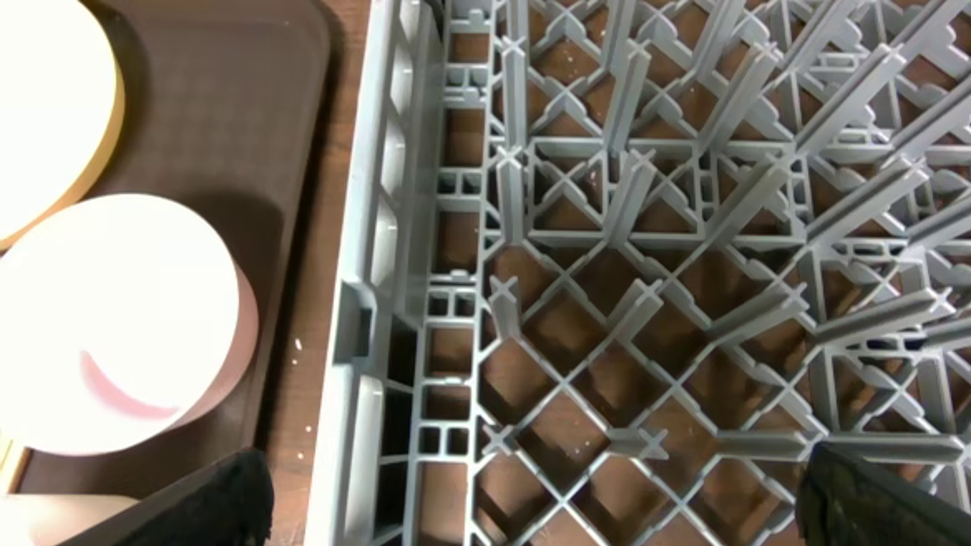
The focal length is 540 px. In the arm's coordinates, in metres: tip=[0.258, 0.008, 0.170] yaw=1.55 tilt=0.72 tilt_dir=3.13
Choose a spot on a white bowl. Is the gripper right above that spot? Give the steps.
White bowl: at (123, 324)
Going straight down, the gripper lands at: (530, 473)
Error right in the picture ≈ -0.215 m
Error up in the picture ≈ 0.072 m
Picture right, in the arm's axes = (cos(yaw), sin(yaw)) = (cos(1.55), sin(1.55)) = (0.021, 1.000)
Picture up, in the arm's axes = (-sin(yaw), cos(yaw)) = (-1.000, 0.021)
Move = error right * picture right + error up * picture up = -0.215 * (0.021, 1.000) + 0.072 * (-1.000, 0.021) = (-0.077, -0.213) m
Goal = tip + move = (0.258, 0.008) + (-0.077, -0.213) = (0.181, -0.205) m
Length of the move = sqrt((-0.077)^2 + (-0.213)^2) = 0.226 m
Lined up (within 0.02 m)? 0.226 >= 0.02, so no
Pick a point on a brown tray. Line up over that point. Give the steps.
Brown tray: at (266, 100)
Going straight down, the gripper lands at: (530, 473)
Error right in the picture ≈ -0.159 m
Error up in the picture ≈ 0.210 m
Picture right, in the arm's axes = (cos(yaw), sin(yaw)) = (cos(1.55), sin(1.55)) = (0.021, 1.000)
Picture up, in the arm's axes = (-sin(yaw), cos(yaw)) = (-1.000, 0.021)
Move = error right * picture right + error up * picture up = -0.159 * (0.021, 1.000) + 0.210 * (-1.000, 0.021) = (-0.213, -0.155) m
Goal = tip + move = (0.258, 0.008) + (-0.213, -0.155) = (0.045, -0.147) m
Length of the move = sqrt((-0.213)^2 + (-0.155)^2) = 0.263 m
Already lined up (within 0.02 m)? 0.263 >= 0.02, so no
